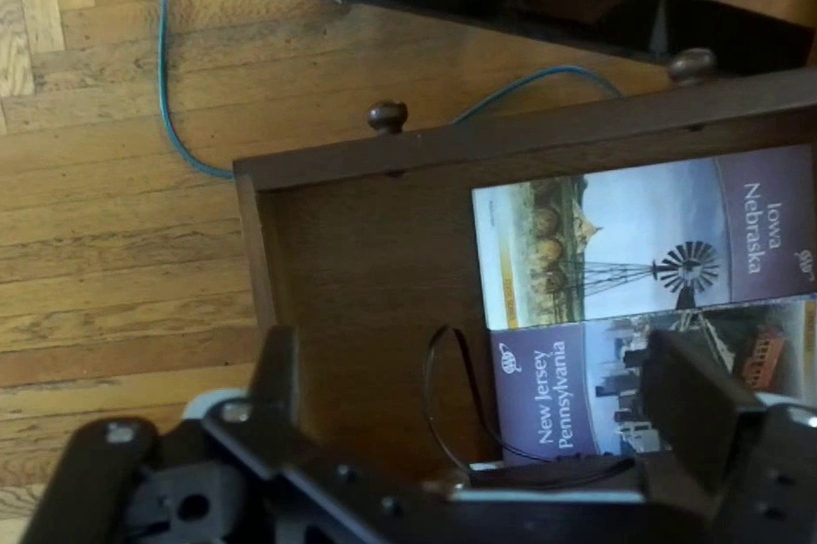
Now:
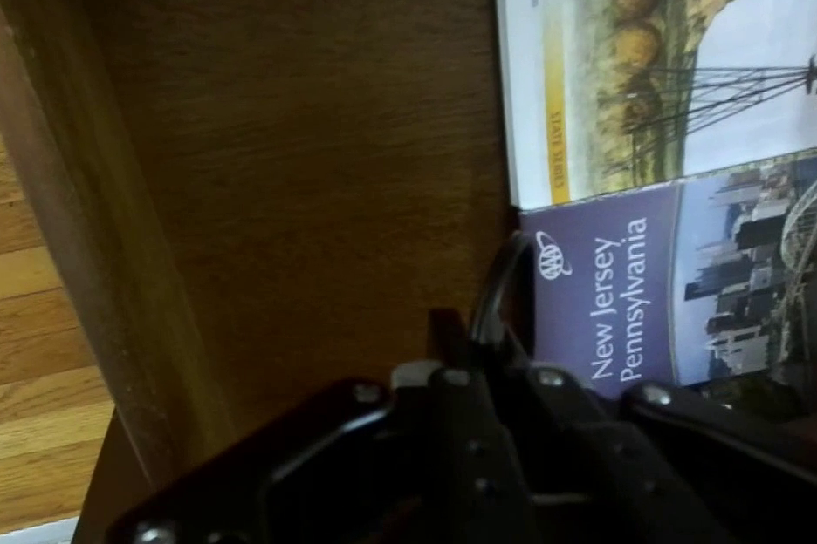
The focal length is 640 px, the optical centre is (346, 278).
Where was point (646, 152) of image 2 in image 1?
[561, 304]
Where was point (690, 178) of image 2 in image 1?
[589, 321]
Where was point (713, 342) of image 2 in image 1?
[620, 428]
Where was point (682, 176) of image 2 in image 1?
[584, 319]
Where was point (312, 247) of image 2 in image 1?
[374, 341]
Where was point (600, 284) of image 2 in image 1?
[539, 379]
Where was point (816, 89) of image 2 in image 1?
[660, 277]
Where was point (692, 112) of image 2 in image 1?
[586, 284]
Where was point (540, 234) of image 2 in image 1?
[501, 345]
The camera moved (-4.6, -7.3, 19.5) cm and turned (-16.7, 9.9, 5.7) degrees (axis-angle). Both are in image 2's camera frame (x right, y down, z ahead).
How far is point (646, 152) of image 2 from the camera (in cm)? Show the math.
In image 1: (561, 304)
Lens distortion: small
Corrected for the turn = (561, 304) rotated by (16.7, -9.9, -5.7) degrees = (440, 101)
Disparity in x = 440 − 646 = -206 px
Pixels from centre = 440 − 346 = 94 px
Depth = (focal length × move right − pixels from centre × move ahead) / disparity = (640 × (-4.6) − 94 × 19.5) / (-206) = (-2944 − 1833) / (-206) = -4777 / (-206) = 23.2 cm
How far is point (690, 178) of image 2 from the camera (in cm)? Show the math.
In image 1: (589, 321)
Lens distortion: small
Corrected for the turn = (589, 321) rotated by (16.7, -9.9, -5.7) degrees = (467, 116)
Disparity in x = 467 − 690 = -223 px
Pixels from centre = 467 − 346 = 121 px
Depth = (focal length × move right − pixels from centre × move ahead) / disparity = (640 × (-4.6) − 121 × 19.5) / (-223) = (-2944 − 2359.5) / (-223) = -5303.5 / (-223) = 23.8 cm
